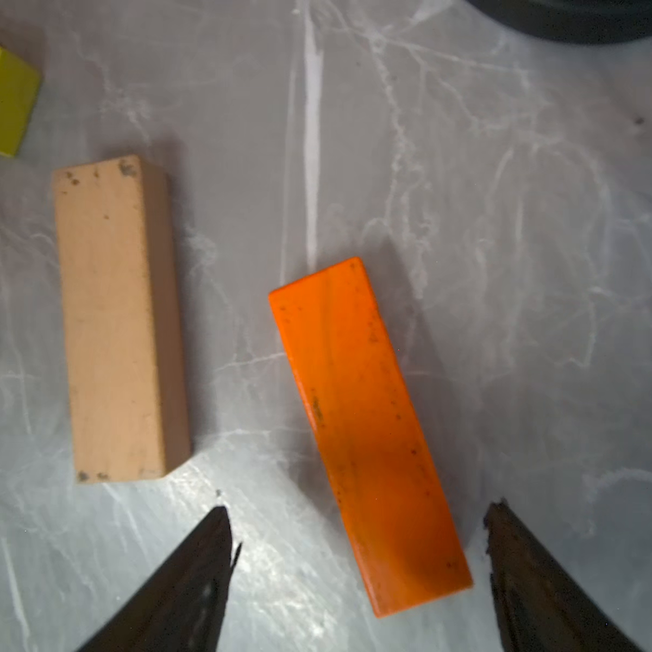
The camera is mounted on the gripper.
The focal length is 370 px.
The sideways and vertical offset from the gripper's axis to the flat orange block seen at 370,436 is 0.2 cm right and 1.4 cm up.
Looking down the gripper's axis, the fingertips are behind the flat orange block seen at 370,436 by 1.6 cm.
